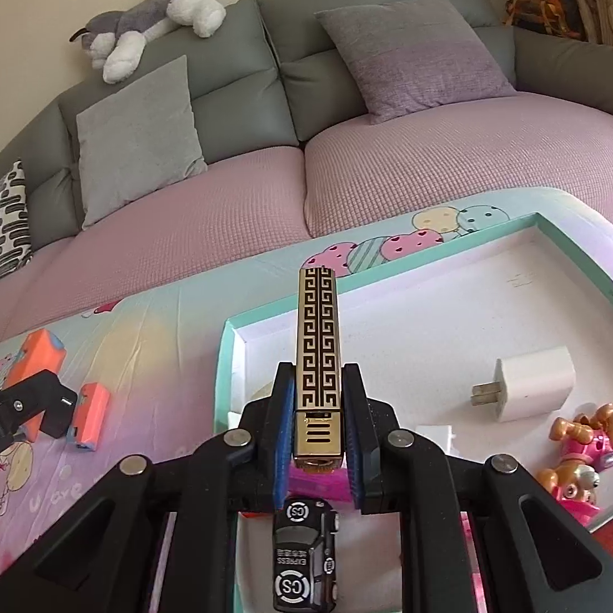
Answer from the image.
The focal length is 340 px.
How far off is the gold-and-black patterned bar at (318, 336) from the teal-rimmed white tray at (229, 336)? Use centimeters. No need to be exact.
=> 17 centimeters.
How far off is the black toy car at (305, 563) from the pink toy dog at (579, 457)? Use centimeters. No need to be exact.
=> 14 centimeters.
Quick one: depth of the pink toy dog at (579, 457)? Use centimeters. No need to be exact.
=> 11 centimeters.
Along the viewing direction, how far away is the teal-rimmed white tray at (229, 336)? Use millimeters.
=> 270 millimeters.
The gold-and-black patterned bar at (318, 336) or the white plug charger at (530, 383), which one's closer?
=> The gold-and-black patterned bar.
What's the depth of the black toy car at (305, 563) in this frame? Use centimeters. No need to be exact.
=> 12 centimeters.
